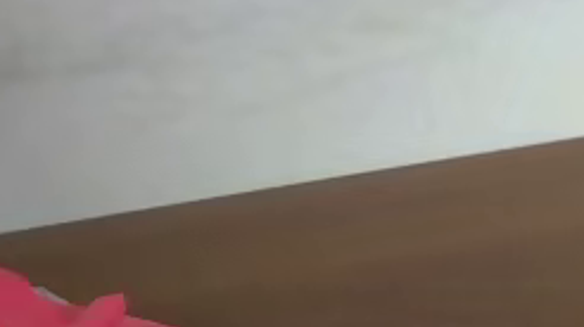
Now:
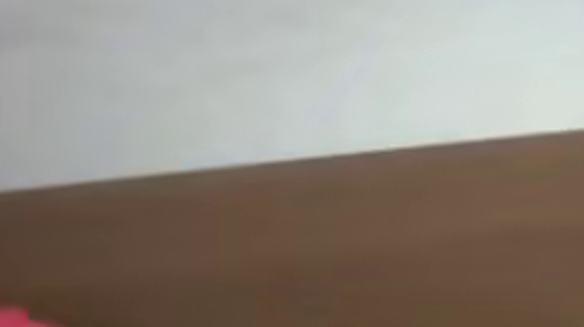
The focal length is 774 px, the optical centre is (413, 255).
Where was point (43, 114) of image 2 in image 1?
[145, 137]
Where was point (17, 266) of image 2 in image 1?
[123, 282]
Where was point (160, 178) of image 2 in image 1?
[257, 195]
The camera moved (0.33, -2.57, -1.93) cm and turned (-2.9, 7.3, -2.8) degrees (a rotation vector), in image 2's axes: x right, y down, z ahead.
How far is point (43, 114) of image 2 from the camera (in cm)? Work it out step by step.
Match in image 1: (145, 137)
Lens distortion: small
Corrected for the turn = (145, 137) rotated by (2.9, -7.3, 2.8) degrees = (33, 73)
Shift in y = 73 - 114 = -41 px
Pixels from centre = 73 - 255 = -182 px
Depth = (focal length * move down - pixels from centre * move ahead) / shift = (774 * (-2.57) - (-182) * (-1.93)) / (-41) = (-1989.18 - 351.26) / (-41) = -2340.44 / (-41) = 57.1 cm
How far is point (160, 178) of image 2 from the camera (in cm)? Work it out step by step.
Match in image 1: (257, 195)
Lens distortion: small
Corrected for the turn = (257, 195) rotated by (2.9, -7.3, 2.8) degrees = (154, 142)
Shift in y = 142 - 178 = -36 px
Pixels from centre = 142 - 255 = -113 px
Depth = (focal length * move down - pixels from centre * move ahead) / shift = (774 * (-2.57) - (-113) * (-1.93)) / (-36) = (-1989.18 - 218.09) / (-36) = -2207.27 / (-36) = 61.3 cm
